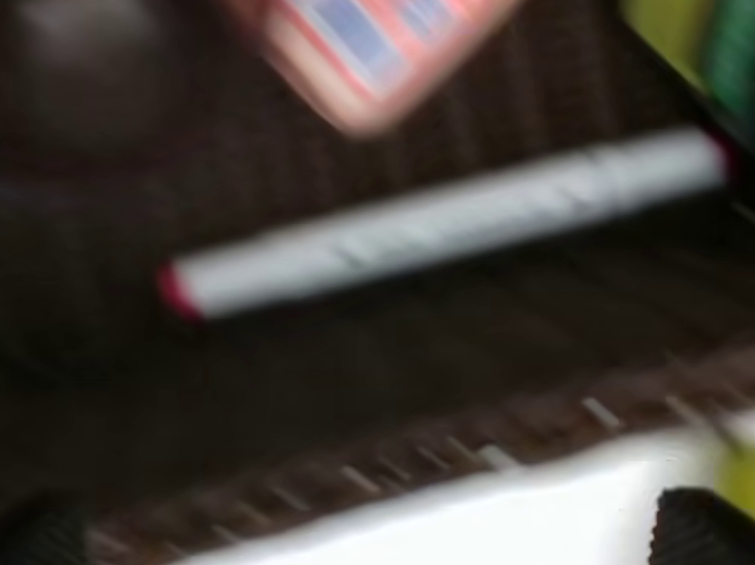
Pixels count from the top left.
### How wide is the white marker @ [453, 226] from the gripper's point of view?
2.2 cm

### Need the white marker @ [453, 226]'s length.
16.3 cm

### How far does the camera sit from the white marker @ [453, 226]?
25.0 cm

